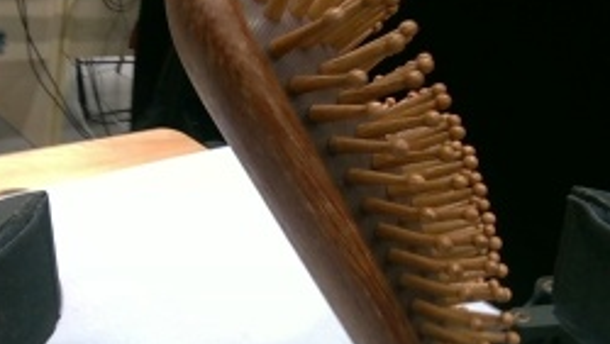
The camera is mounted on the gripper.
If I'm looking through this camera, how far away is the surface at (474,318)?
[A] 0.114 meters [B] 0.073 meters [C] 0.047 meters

A

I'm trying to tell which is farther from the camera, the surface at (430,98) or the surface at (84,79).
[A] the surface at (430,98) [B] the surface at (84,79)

B

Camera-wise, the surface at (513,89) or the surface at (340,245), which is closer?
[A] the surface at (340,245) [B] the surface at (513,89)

A

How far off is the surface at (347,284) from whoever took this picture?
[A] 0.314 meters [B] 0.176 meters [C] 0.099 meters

C

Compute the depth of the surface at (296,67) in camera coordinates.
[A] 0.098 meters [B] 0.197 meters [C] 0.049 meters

A

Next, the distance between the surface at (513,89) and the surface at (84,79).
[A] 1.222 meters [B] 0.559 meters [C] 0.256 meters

A

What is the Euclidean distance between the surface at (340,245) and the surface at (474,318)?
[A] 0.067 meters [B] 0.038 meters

B

